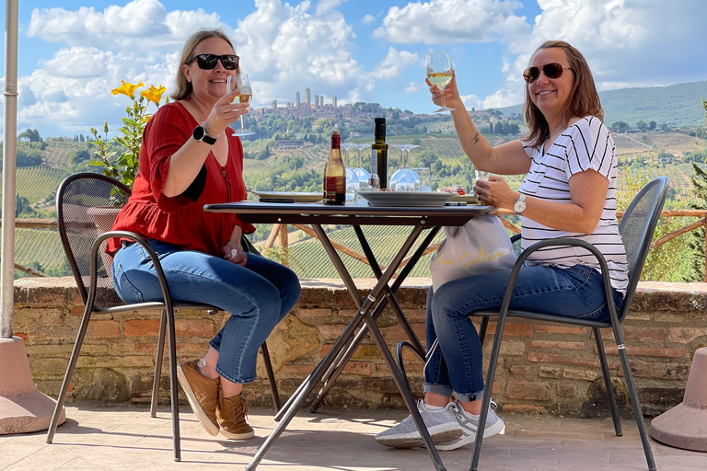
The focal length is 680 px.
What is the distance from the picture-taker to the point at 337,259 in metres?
2.10

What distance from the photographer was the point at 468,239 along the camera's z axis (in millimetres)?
2072

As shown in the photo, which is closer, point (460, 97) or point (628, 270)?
point (628, 270)

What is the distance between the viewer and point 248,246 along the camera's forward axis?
2.64 m

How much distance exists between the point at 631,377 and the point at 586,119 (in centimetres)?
79

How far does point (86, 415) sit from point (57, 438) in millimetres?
340

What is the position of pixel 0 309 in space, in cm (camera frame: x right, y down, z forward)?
(-130, 27, 250)

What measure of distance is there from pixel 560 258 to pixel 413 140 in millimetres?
634

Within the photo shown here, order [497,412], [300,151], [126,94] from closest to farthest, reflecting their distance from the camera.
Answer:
[497,412]
[126,94]
[300,151]

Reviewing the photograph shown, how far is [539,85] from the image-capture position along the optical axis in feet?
7.38

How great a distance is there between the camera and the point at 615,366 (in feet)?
8.71

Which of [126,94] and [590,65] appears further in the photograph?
[126,94]

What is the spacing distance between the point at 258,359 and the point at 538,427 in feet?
3.74

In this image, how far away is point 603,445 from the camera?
90.4 inches

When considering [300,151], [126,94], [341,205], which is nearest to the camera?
[341,205]

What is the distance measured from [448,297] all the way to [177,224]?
0.92 metres

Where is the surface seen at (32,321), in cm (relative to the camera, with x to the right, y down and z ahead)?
(-136, 36, 287)

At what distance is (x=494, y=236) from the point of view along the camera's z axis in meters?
2.08

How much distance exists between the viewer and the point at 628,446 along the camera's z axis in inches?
90.3

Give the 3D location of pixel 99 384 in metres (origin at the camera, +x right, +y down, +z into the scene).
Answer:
(-1.07, 0.63, 2.87)

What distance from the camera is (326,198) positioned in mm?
2078

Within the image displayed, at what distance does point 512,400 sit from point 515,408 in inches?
1.4

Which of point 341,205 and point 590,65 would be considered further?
point 590,65
